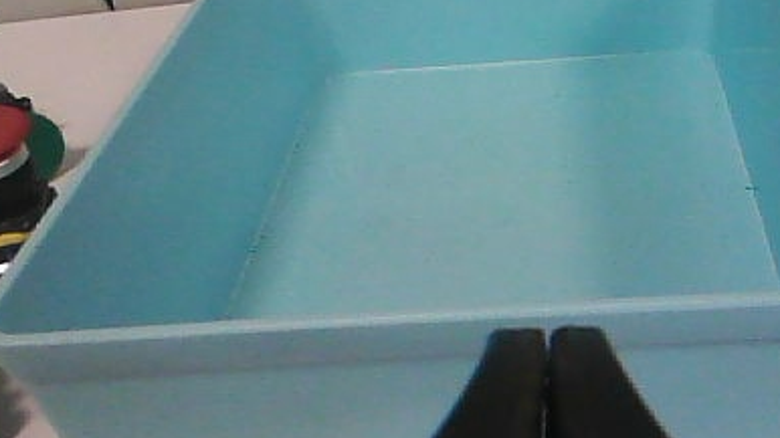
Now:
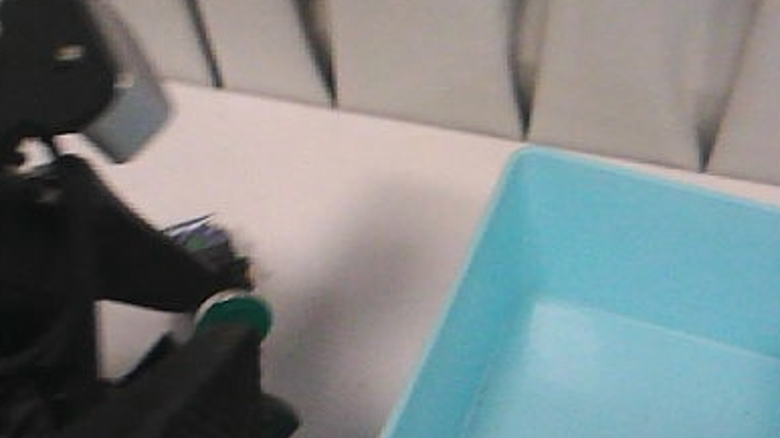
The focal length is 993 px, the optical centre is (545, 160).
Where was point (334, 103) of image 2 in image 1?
[111, 7]
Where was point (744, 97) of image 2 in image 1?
out of view
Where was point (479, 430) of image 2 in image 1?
[302, 174]
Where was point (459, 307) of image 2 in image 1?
[230, 14]
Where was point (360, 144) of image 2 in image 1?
[144, 28]
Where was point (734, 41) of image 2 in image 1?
out of view
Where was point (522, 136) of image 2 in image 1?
out of view
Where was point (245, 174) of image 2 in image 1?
[27, 73]
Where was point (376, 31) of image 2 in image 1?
out of view
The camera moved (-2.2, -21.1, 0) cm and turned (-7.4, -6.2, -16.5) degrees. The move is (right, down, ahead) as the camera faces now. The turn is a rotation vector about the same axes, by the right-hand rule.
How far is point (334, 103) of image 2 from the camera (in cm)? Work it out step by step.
Same point in image 1: (111, 7)
Lens distortion: small
Corrected for the turn = (111, 7) rotated by (7.4, 6.2, 16.5) degrees = (298, -221)
Disparity in y = -221 − 103 = -324 px
Pixels from centre = -221 − 160 = -381 px
Depth = (focal length × move down − pixels from centre × move ahead) / disparity = (993 × (-21.1) − (-381) × 0) / (-324) = (-20952.3 − 0) / (-324) = -20952.3 / (-324) = 64.7 cm
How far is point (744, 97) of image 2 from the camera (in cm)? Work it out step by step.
Same point in image 1: out of view, so can't triangulate
Depth by eye ≈ 58.6 cm
